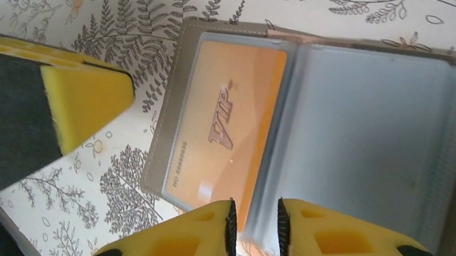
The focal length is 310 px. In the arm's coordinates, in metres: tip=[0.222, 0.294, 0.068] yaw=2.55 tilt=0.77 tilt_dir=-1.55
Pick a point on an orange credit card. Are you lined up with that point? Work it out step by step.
Orange credit card: at (231, 98)
Going straight down, the gripper lands at: (306, 194)
Error right in the picture ≈ -0.036 m
Error up in the picture ≈ 0.045 m
Picture right, in the arm's axes = (cos(yaw), sin(yaw)) = (cos(2.55), sin(2.55)) = (-0.830, 0.558)
Picture up, in the arm's axes = (-sin(yaw), cos(yaw)) = (-0.558, -0.830)
Move = error right · picture right + error up · picture up = -0.036 · (-0.830, 0.558) + 0.045 · (-0.558, -0.830) = (0.005, -0.057) m
Target = tip + move = (0.222, 0.294) + (0.005, -0.057) = (0.227, 0.237) m
Length of the move = √(0.005² + (-0.057)²) = 0.057 m
Lined up (within 0.02 m)? 0.057 ≥ 0.02, so no
